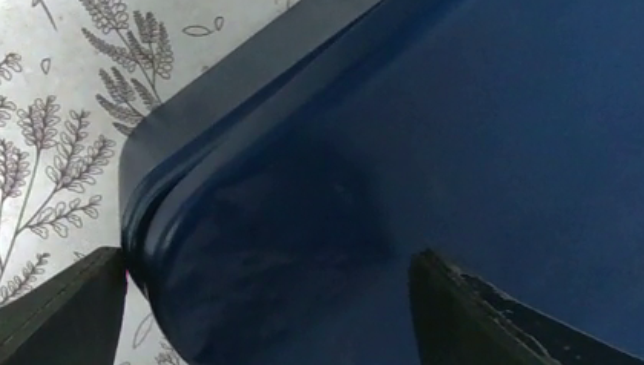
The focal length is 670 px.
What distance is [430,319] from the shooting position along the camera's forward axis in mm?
132

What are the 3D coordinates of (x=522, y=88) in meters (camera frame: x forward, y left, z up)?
(0.150, -0.044, 0.021)

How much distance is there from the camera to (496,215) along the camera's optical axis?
0.158m

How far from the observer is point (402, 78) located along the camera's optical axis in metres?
0.137

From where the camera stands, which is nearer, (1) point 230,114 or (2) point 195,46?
(1) point 230,114

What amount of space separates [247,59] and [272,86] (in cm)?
3.5

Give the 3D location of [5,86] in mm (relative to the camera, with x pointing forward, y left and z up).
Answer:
(177, 88, 27)

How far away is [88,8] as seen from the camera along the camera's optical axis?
177 millimetres

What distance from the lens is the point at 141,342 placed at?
21.4 centimetres

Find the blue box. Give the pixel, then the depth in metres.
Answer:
(611, 111), 0.161 metres

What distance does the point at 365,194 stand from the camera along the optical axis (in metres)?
0.143

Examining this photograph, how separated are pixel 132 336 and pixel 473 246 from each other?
0.116m

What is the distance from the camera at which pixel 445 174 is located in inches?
5.86

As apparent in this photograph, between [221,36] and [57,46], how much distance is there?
4.6 cm

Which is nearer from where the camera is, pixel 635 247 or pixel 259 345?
pixel 259 345

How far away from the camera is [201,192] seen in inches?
5.14

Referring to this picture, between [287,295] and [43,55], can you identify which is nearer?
[287,295]

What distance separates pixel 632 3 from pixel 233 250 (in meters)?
0.105
